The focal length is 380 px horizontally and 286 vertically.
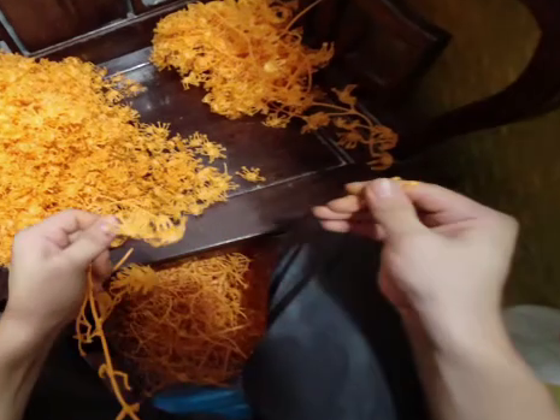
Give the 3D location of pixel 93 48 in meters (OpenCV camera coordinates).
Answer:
(-0.291, -0.368, 0.589)

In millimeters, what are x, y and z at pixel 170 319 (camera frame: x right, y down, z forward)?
(-135, 199, 510)

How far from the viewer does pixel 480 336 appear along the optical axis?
0.309 meters

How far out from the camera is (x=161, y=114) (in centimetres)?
73.3

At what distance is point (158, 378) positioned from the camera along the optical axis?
0.578m

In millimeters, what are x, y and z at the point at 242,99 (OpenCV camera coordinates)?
(-45, -190, 529)

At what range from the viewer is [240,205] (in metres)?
0.516

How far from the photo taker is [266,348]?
0.442 metres

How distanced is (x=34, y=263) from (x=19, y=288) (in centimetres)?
2.6

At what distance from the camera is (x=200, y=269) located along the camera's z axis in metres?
0.599

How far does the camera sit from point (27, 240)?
0.725 feet

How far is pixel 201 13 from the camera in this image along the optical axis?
0.534 metres

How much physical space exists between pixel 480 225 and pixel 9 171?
40.7cm

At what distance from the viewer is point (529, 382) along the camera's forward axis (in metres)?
0.313
